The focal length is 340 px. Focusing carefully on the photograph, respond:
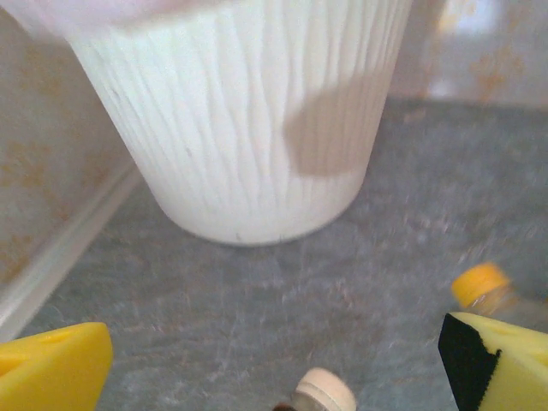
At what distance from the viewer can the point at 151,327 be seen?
241 mm

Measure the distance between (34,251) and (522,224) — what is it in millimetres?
465

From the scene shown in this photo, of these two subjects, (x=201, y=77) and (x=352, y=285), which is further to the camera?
(x=352, y=285)

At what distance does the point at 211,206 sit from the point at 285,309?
0.092 metres

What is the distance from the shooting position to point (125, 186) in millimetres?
353

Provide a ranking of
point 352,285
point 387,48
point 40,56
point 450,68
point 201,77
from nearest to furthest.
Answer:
point 201,77, point 387,48, point 352,285, point 40,56, point 450,68

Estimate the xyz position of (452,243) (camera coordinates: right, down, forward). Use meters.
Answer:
(0.148, 0.030, 0.272)

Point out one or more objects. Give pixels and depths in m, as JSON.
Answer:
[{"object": "orange cap", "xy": [480, 284], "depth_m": 0.198}, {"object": "white cap", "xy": [326, 392], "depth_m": 0.175}, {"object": "bin", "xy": [248, 128], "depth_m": 0.190}]

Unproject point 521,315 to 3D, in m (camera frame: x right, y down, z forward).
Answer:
(0.135, 0.059, 0.179)

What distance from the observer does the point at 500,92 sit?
406 mm

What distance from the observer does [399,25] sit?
0.194m

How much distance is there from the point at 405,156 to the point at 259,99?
228 millimetres

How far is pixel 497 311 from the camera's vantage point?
0.615 feet

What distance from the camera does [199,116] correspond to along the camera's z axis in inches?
7.19

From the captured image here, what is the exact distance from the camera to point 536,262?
0.254m

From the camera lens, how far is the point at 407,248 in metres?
0.271

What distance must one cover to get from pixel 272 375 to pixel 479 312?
130 mm

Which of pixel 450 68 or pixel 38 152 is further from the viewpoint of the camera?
pixel 450 68
